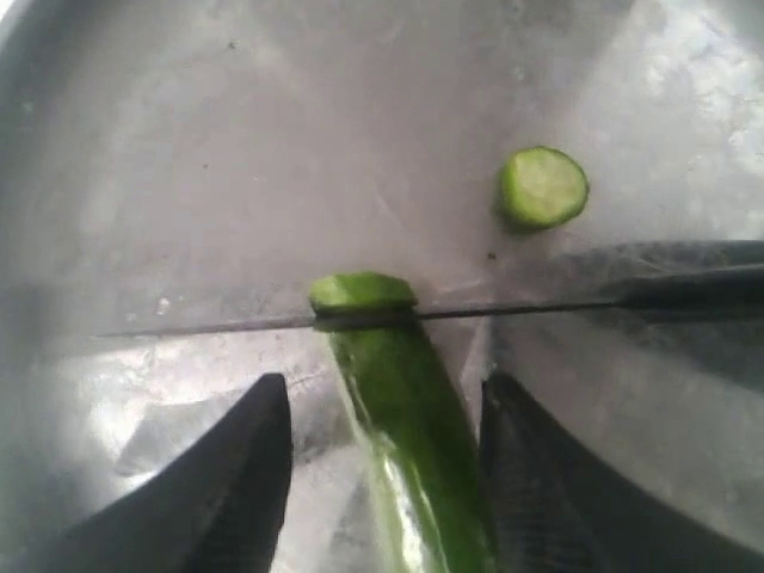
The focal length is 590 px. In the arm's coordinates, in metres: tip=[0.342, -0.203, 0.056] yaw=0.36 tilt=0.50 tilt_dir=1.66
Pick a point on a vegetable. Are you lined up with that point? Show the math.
Vegetable: pixel (412, 478)
Where the gripper would land: (388, 416)
Offset right in the image ≈ 0.004 m
Offset up in the image ≈ -0.011 m
Image right, in the arm's axes = (cos(yaw), sin(yaw)) = (cos(0.36), sin(0.36)) = (0.936, 0.352)
Image up, in the arm's axes = (-sin(yaw), cos(yaw)) = (-0.352, 0.936)
Move = offset right × image right + offset up × image up = 0.004 × (0.936, 0.352) + (-0.011) × (-0.352, 0.936) = (0.008, -0.009) m
Target = tip + move = (0.342, -0.203) + (0.008, -0.009) = (0.350, -0.212) m
Length of the move = √(0.008² + (-0.009)²) = 0.012 m
Lined up (within 0.02 m)? 0.012 < 0.02, so yes
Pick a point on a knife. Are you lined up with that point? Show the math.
Knife: pixel (537, 308)
Where the gripper would land: (388, 416)
Offset right in the image ≈ 0.045 m
Offset up in the image ≈ 0.024 m
Image right, in the arm's axes = (cos(yaw), sin(yaw)) = (cos(0.36), sin(0.36)) = (0.936, 0.352)
Image up, in the arm's axes = (-sin(yaw), cos(yaw)) = (-0.352, 0.936)
Move = offset right × image right + offset up × image up = 0.045 × (0.936, 0.352) + 0.024 × (-0.352, 0.936) = (0.034, 0.038) m
Target = tip + move = (0.342, -0.203) + (0.034, 0.038) = (0.376, -0.165) m
Length of the move = √(0.034² + 0.038²) = 0.051 m
Lined up (within 0.02 m)? 0.051 ≥ 0.02, so no
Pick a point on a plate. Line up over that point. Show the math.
Plate: pixel (180, 143)
Where the gripper would land: (388, 416)
Offset right in the image ≈ -0.048 m
Offset up in the image ≈ 0.065 m
Image right, in the arm's axes = (cos(yaw), sin(yaw)) = (cos(0.36), sin(0.36)) = (0.936, 0.352)
Image up, in the arm's axes = (-sin(yaw), cos(yaw)) = (-0.352, 0.936)
Move = offset right × image right + offset up × image up = -0.048 × (0.936, 0.352) + 0.065 × (-0.352, 0.936) = (-0.068, 0.044) m
Target = tip + move = (0.342, -0.203) + (-0.068, 0.044) = (0.274, -0.159) m
Length of the move = √((-0.068)² + 0.044²) = 0.081 m
Already lined up (within 0.02 m)? 0.081 ≥ 0.02, so no
